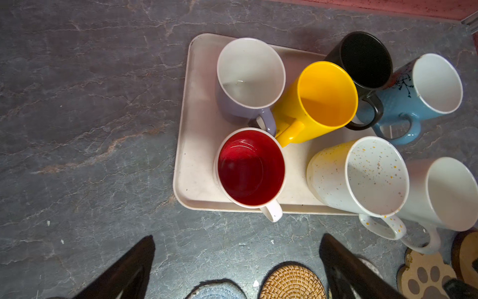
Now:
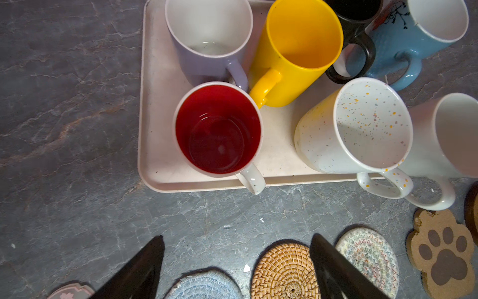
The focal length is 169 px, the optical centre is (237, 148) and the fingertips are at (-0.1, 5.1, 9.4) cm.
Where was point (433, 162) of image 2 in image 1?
[424, 212]
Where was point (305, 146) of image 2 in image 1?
[316, 183]
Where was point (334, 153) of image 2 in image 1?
[343, 196]
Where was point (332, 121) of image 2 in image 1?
[344, 170]
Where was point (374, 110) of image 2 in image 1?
[378, 160]
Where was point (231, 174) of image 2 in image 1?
[257, 206]
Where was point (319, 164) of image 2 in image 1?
[327, 200]
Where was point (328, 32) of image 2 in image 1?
[346, 99]
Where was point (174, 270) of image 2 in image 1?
[194, 279]
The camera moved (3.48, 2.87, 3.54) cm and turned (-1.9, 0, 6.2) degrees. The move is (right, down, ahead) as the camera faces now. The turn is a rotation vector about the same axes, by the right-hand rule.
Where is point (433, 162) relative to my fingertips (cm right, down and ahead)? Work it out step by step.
In image 1: (424, 212)
Lens distortion: small, but non-square pixels can throw off triangulation
Depth ≈ 16.8 cm
Right of the camera ≈ 19.7 cm
Down from the camera ≈ 1.3 cm
Offset = (right, down, depth) − fingertips = (19.7, 1.3, 16.8) − (-0.1, 5.1, 9.4) = (19.8, -3.8, 7.4) cm
If I closed now, would that point be between the fingertips? no
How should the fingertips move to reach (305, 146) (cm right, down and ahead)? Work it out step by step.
In image 1: (316, 183)
Lens distortion: small, but non-square pixels can throw off triangulation
Depth ≈ 21.1 cm
Right of the camera = (x − centre x) × depth ÷ focal length = (305 − 237) × 21.1 ÷ 169 = 8.5 cm
Down from the camera = (y − centre y) × depth ÷ focal length = (146 − 148) × 21.1 ÷ 169 = -0.2 cm
Offset = (right, down, depth) − fingertips = (8.5, -0.2, 21.1) − (-0.1, 5.1, 9.4) = (8.6, -5.3, 11.7) cm
If I closed now, would that point be between the fingertips? no
